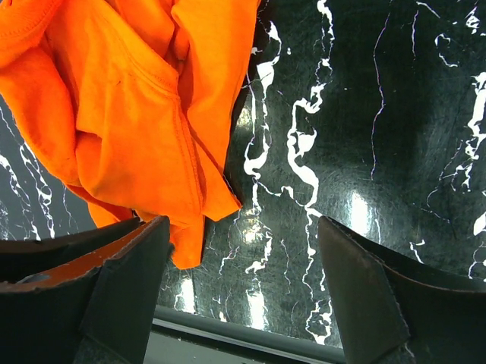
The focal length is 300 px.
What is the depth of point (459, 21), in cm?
18.2
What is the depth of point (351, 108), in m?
0.22
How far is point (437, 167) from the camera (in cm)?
21.0
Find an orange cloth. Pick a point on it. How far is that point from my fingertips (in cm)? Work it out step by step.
Where the fingertips would meet: at (242, 224), depth ≈ 14.9 cm
Orange cloth: at (120, 89), depth ≈ 21.9 cm
Forward = object depth − fingertip depth = 21.9 − 14.9 = 7.0 cm
Right of the fingertips ≈ -9.1 cm
Down from the fingertips ≈ -9.1 cm
Distance = √(forward² + right² + down²) = √(7.0² + (-9.1)² + (-9.1)²) = 14.6 cm
